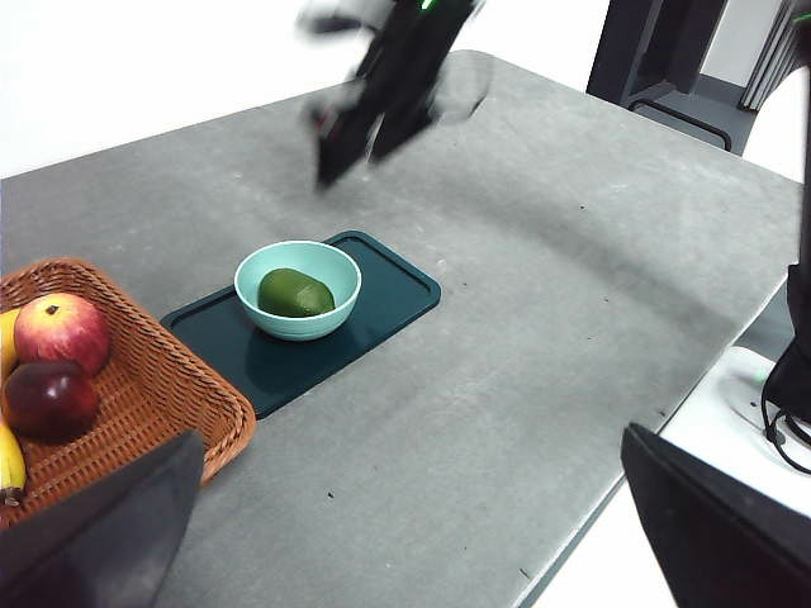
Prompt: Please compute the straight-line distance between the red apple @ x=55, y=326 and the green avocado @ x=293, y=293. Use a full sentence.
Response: The vector from the red apple @ x=55, y=326 to the green avocado @ x=293, y=293 has a length of 19.9 cm.

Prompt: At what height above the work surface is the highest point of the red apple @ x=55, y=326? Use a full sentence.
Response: Measured up from the work surface, the highest point of the red apple @ x=55, y=326 is at 8.1 cm.

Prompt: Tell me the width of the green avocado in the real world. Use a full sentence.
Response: The green avocado is roughly 7.2 cm across.

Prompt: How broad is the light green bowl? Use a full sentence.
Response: The physical width of the light green bowl comes out to 12.0 cm.

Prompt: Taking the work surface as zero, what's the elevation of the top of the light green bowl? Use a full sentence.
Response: The top of the light green bowl is 5.4 cm above the work surface.

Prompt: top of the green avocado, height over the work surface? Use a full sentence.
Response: Measured up from the work surface, the highest point of the green avocado is at 5.2 cm.

